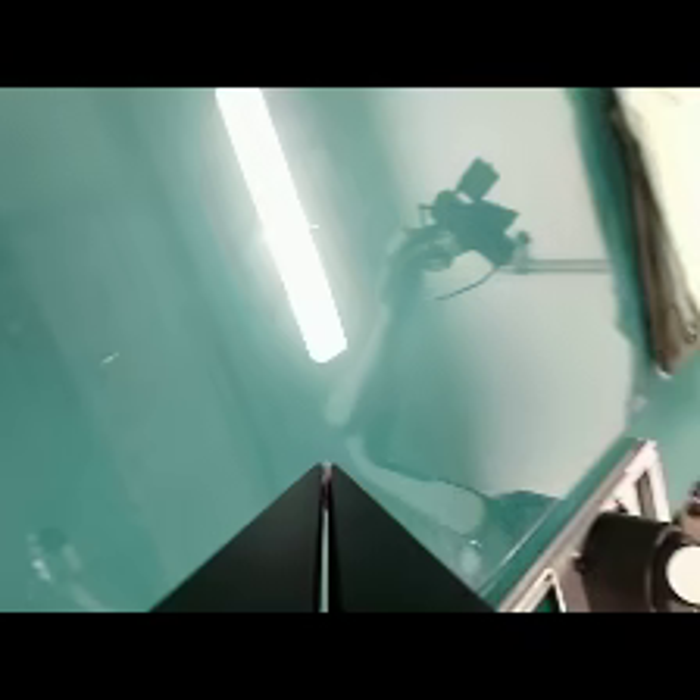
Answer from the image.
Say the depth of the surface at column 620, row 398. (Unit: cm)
~83.2 centimetres

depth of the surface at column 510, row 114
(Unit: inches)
~26.2 inches

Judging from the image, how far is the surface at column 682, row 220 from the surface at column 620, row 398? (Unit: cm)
~21.2 centimetres

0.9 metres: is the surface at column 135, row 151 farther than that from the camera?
no

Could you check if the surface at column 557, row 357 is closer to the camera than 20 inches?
no

